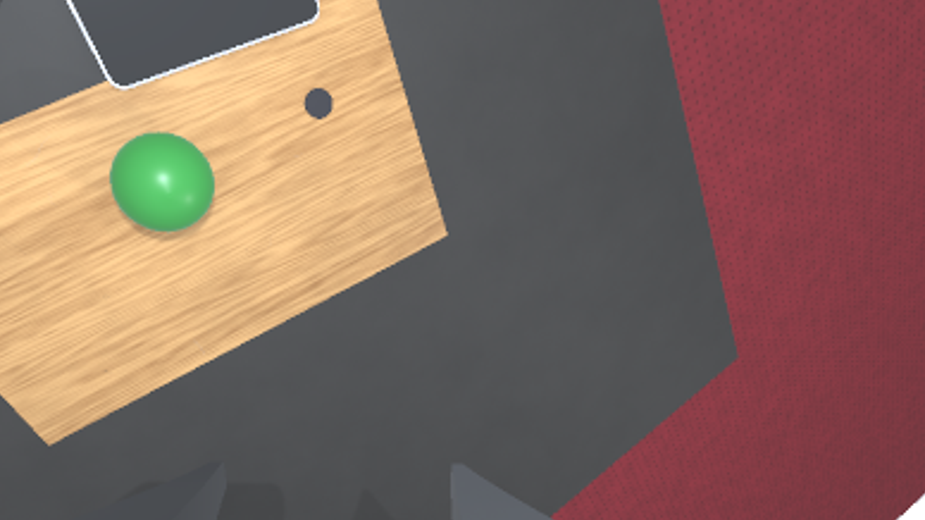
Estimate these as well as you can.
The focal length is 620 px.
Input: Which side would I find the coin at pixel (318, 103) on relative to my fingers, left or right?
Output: The coin at pixel (318, 103)? left.
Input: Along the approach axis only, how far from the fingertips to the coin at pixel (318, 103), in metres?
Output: Estimated 0.345 m.
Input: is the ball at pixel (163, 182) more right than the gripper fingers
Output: Nope
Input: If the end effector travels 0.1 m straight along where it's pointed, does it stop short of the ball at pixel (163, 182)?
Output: Yep
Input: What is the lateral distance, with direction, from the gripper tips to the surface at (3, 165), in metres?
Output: That's 0.240 m to the left.
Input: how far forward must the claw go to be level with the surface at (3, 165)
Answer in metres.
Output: Looks like 0.258 m.
